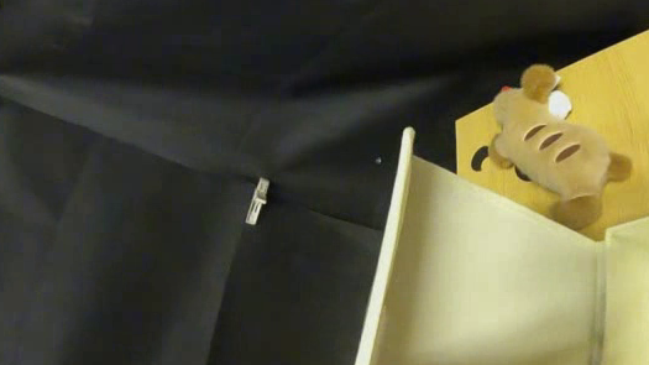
(1) Tell me how far it is between the brown plush toy near <558, 147> and the point at <362, 71>. Report lengths in inches.
Solution: Close to 14.0 inches.
(2) How far back from the lens is the point at <362, 124>? Report lengths in inches.
Solution: Maybe 31.2 inches.
(3) Estimate depth: the brown plush toy near <558, 147>. Report lengths in inches.
Solution: The brown plush toy near <558, 147> sits about 17.3 inches away.
(4) Along the viewing direction, how far away is the point at <236, 300>? Report lengths in inches.
Solution: The depth is 30.2 inches.
(5) How far away from the viewer does the point at <440, 113> sit? Report lengths in inches.
Solution: 29.1 inches.
